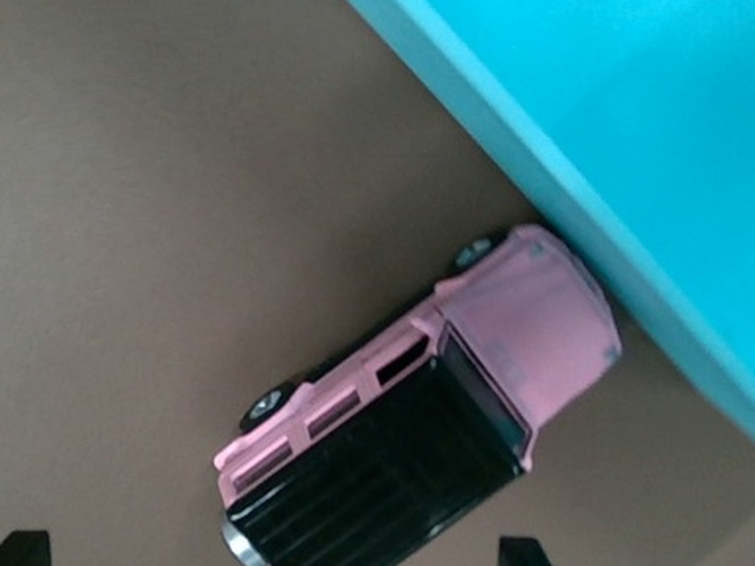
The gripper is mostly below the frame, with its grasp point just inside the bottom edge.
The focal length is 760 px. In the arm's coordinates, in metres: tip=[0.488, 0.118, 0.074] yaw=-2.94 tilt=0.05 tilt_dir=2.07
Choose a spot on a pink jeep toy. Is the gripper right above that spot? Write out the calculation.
Pink jeep toy: at (368, 452)
Spot straight below the gripper: (285, 488)
Error right in the picture ~ 0.021 m
Error up in the picture ~ 0.010 m
Picture right, in the arm's axes = (cos(yaw), sin(yaw)) = (cos(-2.94), sin(-2.94)) = (-0.980, -0.200)
Picture up, in the arm's axes = (-sin(yaw), cos(yaw)) = (0.200, -0.980)
Move = error right * picture right + error up * picture up = 0.021 * (-0.980, -0.200) + 0.010 * (0.200, -0.980) = (-0.019, -0.014) m
Goal = tip + move = (0.488, 0.118) + (-0.019, -0.014) = (0.469, 0.104) m
Distance to move = sqrt((-0.019)**2 + (-0.014)**2) = 0.024 m
Lined up (within 0.02 m)? 0.024 >= 0.02, so no
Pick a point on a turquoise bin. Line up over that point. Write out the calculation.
Turquoise bin: at (677, 6)
Spot straight below the gripper: (285, 488)
Error right in the picture ~ 0.117 m
Error up in the picture ~ 0.126 m
Picture right, in the arm's axes = (cos(yaw), sin(yaw)) = (cos(-2.94), sin(-2.94)) = (-0.980, -0.200)
Picture up, in the arm's axes = (-sin(yaw), cos(yaw)) = (0.200, -0.980)
Move = error right * picture right + error up * picture up = 0.117 * (-0.980, -0.200) + 0.126 * (0.200, -0.980) = (-0.089, -0.147) m
Goal = tip + move = (0.488, 0.118) + (-0.089, -0.147) = (0.399, -0.029) m
Distance to move = sqrt((-0.089)**2 + (-0.147)**2) = 0.172 m
Lined up already (within 0.02 m)? 0.172 >= 0.02, so no
